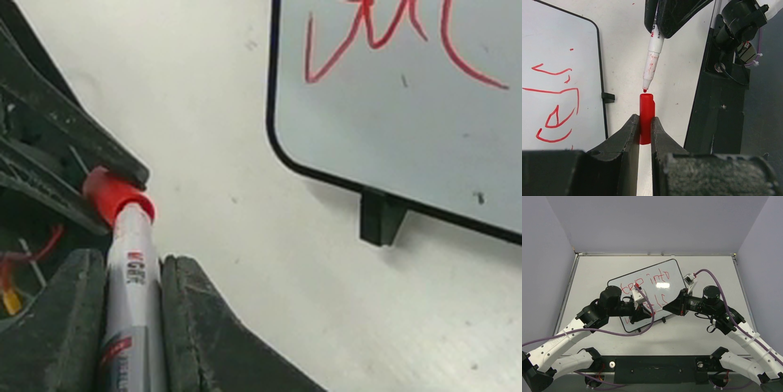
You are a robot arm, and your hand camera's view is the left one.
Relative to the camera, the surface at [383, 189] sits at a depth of 41.6 centimetres.
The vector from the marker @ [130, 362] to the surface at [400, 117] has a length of 30.9 centimetres.
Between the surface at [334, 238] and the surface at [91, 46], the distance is 27.8 centimetres.
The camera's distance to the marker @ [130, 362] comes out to 10.7 centimetres.
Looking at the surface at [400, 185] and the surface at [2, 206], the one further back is the surface at [2, 206].
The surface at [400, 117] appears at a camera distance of 39.9 centimetres.
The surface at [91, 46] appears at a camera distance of 63.1 centimetres.
